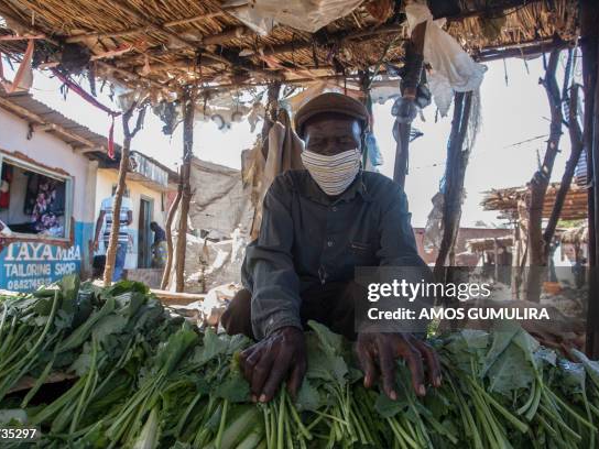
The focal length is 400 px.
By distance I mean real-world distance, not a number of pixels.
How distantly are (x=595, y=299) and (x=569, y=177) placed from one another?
1.25m

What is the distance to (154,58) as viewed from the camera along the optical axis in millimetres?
3872

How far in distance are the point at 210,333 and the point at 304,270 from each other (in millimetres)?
669

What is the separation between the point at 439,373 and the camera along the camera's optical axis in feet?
4.51

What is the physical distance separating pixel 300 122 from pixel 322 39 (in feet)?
5.21

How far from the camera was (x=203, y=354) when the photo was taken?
1523 mm

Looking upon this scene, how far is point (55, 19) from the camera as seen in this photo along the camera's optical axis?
10.5 feet

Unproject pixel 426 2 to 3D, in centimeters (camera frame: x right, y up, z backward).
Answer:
(86, 151, -272)

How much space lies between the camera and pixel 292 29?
10.8ft

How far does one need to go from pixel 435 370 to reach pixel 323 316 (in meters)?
0.81

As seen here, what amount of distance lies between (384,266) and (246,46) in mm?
2749

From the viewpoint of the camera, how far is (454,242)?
3.52m

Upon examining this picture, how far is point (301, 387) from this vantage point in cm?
138

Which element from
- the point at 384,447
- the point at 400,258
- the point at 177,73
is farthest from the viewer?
the point at 177,73

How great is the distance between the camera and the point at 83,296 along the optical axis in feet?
6.23

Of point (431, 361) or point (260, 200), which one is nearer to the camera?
point (431, 361)

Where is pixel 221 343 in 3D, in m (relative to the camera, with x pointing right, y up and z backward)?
(-0.31, -0.47, -1.57)

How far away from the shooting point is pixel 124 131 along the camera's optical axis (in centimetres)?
503

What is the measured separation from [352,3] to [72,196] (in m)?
8.27

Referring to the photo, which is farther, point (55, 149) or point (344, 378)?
point (55, 149)

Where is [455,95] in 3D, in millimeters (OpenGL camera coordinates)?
(1378, 1144, -3545)

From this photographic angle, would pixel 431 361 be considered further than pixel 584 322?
No

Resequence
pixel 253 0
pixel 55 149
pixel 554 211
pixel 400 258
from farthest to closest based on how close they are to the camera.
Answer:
pixel 55 149 → pixel 554 211 → pixel 253 0 → pixel 400 258
